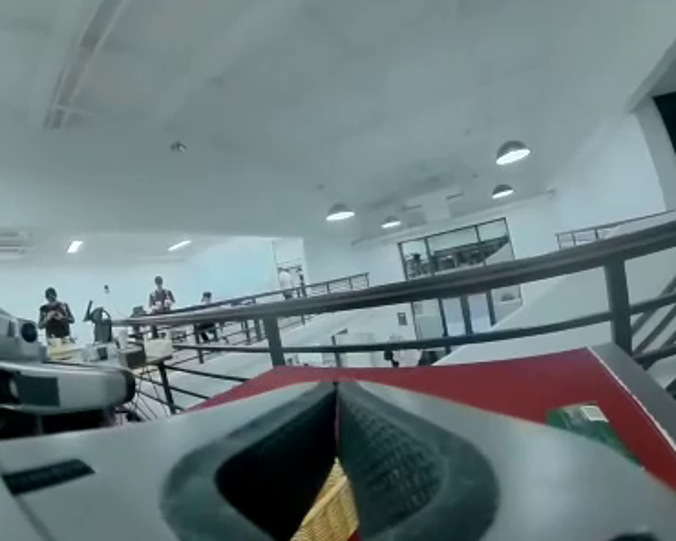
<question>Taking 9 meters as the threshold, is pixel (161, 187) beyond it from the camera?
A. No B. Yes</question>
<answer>A</answer>
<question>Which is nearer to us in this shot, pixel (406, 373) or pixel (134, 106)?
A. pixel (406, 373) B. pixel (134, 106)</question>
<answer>A</answer>
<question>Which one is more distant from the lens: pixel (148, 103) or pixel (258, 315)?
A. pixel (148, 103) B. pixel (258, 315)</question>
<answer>A</answer>
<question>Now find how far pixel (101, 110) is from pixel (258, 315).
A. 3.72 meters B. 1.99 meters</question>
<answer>A</answer>
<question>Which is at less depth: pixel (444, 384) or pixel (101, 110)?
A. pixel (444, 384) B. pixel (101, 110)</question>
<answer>A</answer>
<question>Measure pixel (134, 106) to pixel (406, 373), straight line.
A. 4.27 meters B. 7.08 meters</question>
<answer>A</answer>
